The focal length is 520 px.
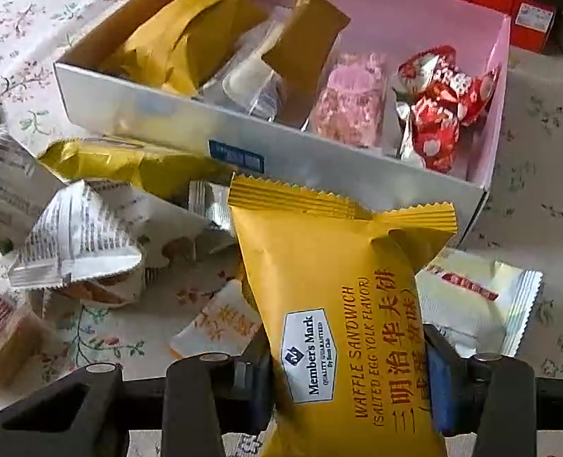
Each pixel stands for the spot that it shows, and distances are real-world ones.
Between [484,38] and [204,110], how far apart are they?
0.231m

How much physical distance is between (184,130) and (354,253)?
0.172 metres

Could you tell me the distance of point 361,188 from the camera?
25.3cm

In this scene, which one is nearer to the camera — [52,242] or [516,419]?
[516,419]

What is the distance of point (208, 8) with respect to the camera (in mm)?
315

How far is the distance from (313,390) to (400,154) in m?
0.190

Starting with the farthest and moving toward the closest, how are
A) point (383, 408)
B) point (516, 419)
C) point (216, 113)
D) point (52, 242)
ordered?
point (216, 113), point (52, 242), point (383, 408), point (516, 419)

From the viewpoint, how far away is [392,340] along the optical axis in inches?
4.49

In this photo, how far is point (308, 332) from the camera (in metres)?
0.117

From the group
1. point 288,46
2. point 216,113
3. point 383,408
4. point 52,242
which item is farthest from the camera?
point 288,46

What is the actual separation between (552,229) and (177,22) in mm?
258

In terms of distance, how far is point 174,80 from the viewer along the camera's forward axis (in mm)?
302

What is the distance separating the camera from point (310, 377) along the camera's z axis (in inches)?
4.41

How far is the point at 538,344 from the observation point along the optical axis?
226 mm

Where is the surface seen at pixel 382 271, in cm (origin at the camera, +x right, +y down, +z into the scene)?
(2.4, 1.0, 12.3)

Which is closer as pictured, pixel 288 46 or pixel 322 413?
pixel 322 413

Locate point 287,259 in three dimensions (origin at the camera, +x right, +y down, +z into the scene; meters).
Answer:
(0.002, 0.008, 0.129)

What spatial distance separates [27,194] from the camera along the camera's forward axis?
0.208 metres

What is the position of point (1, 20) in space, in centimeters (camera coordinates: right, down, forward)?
(-26.8, -18.7, 40.8)

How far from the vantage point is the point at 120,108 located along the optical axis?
0.921 ft

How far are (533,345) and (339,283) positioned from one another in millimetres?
155

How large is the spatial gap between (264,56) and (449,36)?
0.534 feet
